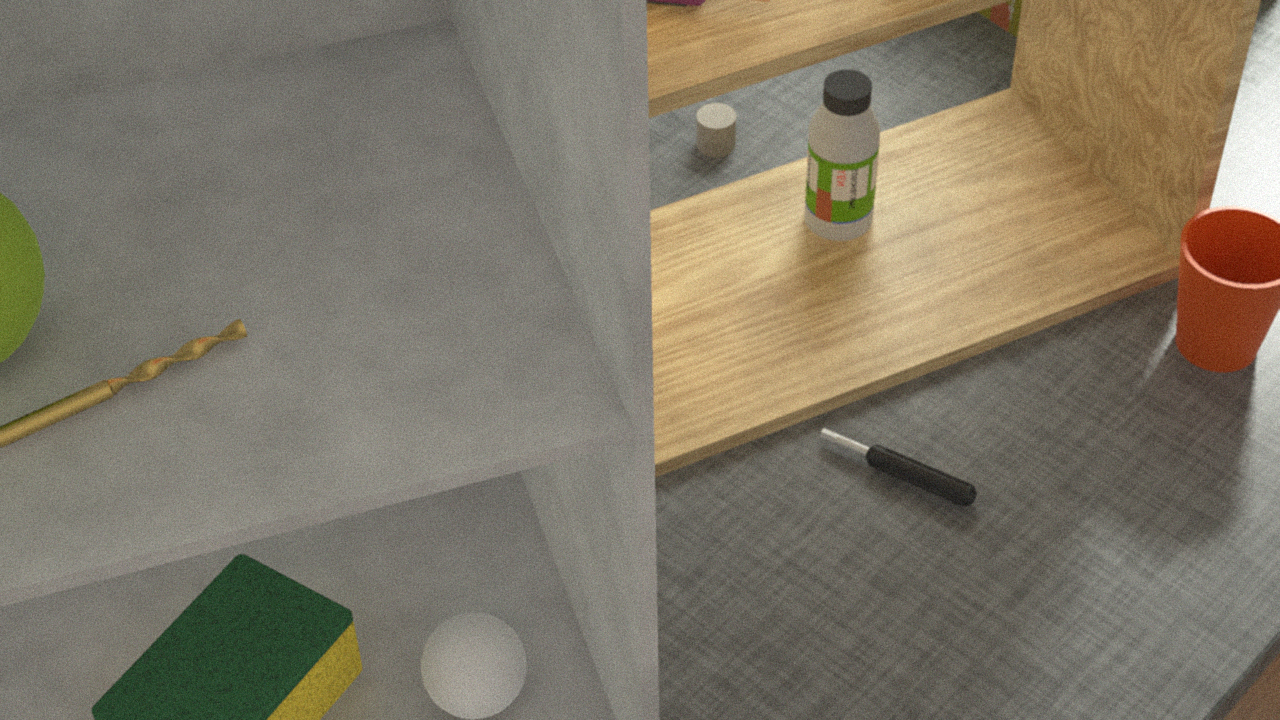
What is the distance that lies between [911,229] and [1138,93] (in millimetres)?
167

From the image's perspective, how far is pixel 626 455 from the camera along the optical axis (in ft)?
2.27

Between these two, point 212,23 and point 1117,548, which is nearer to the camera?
point 212,23

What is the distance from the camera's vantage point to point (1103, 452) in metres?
1.24

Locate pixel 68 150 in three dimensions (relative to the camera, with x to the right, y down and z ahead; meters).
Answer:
(-0.211, -0.077, 0.768)

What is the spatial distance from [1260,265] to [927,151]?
24.5 cm

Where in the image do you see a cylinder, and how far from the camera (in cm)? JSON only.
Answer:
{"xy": [716, 130], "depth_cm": 141.3}

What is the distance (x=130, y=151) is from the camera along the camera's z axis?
76.7 centimetres

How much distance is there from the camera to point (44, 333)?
70.2 cm

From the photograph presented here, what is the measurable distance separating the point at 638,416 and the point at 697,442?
57.2cm

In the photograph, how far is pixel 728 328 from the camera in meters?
1.30

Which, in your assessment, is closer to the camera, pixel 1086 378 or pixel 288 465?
pixel 288 465

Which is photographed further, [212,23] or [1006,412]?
[1006,412]

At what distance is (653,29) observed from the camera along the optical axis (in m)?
1.06

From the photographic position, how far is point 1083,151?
1.40 metres

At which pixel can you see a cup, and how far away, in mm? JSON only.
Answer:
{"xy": [1220, 307], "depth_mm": 1236}

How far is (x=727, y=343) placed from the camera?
4.237 feet

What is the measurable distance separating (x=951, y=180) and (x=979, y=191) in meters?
0.02

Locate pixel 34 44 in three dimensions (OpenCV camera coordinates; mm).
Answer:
(-223, -116, 767)
